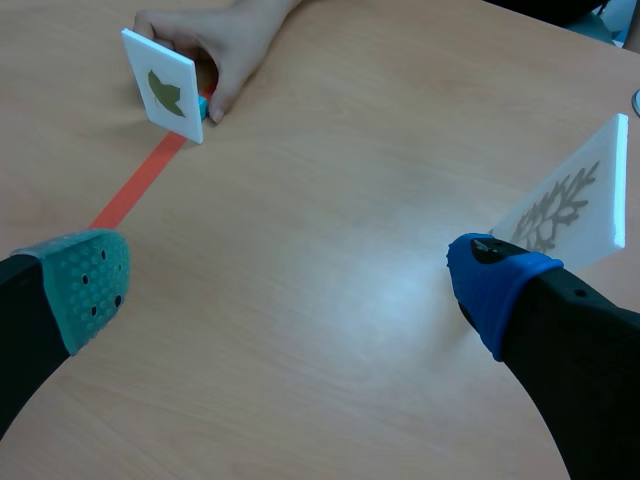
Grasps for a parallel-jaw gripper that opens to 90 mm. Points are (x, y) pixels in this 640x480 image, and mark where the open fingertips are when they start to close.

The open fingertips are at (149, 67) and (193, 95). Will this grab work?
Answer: No

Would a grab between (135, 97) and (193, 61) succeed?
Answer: Yes

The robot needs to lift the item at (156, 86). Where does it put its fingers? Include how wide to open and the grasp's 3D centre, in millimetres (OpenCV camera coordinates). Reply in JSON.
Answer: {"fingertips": [[123, 59], [206, 99]], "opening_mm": 85, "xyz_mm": [-136, -134, 326]}

